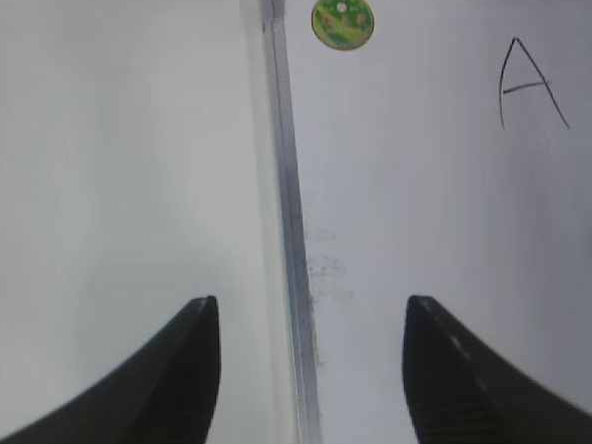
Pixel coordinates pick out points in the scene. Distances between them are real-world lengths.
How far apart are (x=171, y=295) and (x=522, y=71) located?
348 millimetres

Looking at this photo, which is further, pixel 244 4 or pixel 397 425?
pixel 244 4

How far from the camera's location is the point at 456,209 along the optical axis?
1.321ft

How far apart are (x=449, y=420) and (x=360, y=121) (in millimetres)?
338

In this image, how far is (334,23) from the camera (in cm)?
41.3

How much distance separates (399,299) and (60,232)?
26.6 cm

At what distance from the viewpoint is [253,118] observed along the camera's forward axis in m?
0.41

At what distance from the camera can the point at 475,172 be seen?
408 mm

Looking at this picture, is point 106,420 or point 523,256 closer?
point 106,420

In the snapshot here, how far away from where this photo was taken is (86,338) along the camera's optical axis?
373mm

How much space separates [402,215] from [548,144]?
14.3 cm

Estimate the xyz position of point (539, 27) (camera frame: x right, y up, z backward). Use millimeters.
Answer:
(215, 172, -429)

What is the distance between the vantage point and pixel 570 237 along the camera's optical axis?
1.338 feet

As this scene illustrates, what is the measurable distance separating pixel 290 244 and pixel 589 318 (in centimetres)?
24.8

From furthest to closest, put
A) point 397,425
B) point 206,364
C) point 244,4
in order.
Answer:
point 244,4
point 397,425
point 206,364

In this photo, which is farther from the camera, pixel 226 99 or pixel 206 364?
pixel 226 99

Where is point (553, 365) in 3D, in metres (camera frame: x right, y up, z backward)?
(0.202, -0.112, -0.393)

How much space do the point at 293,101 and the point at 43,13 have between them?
8.50 inches

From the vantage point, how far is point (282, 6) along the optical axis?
411mm

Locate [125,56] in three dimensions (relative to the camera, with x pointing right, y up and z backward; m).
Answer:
(-0.139, 0.135, -0.403)

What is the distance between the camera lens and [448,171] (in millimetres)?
406

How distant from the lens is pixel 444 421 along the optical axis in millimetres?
93

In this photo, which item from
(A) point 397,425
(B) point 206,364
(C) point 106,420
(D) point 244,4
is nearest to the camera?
(C) point 106,420
